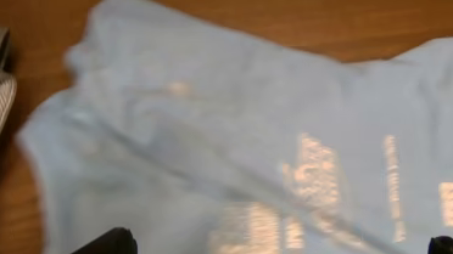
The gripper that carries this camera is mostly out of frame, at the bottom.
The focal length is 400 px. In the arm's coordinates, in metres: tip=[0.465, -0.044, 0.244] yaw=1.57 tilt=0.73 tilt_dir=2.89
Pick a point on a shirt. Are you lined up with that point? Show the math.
Shirt: at (381, 170)
Going straight down, the gripper lands at: (218, 220)
Offset right in the picture: about 0.150 m
Offset up in the picture: about 0.045 m
Picture right, in the arm's axes = (cos(yaw), sin(yaw)) = (cos(1.57), sin(1.57)) = (0.001, 1.000)
Picture up, in the arm's axes = (-sin(yaw), cos(yaw)) = (-1.000, 0.001)
Move = offset right * picture right + offset up * picture up = 0.150 * (0.001, 1.000) + 0.045 * (-1.000, 0.001) = (-0.045, 0.150) m
Goal = tip + move = (0.465, -0.044) + (-0.045, 0.150) = (0.420, 0.106) m
Length of the move = sqrt((-0.045)^2 + 0.150^2) = 0.157 m
Lined up (within 0.02 m)? 0.157 >= 0.02, so no
